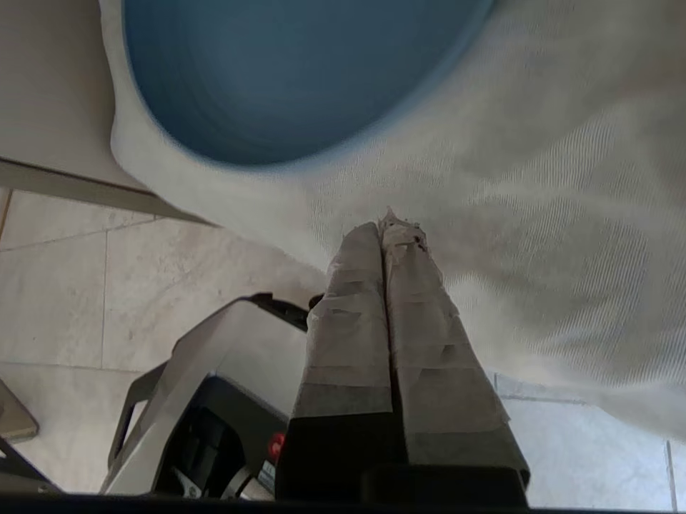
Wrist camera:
[request] Is the white cloth at (563, 236) further back in the scene than point (44, 216)? (yes/no)
Don't guess: give 'absent' if it isn't shown.
[reply] No
[request] What's the distance to point (572, 276) from the camera position? No need to be exact.
[reply] 0.14m
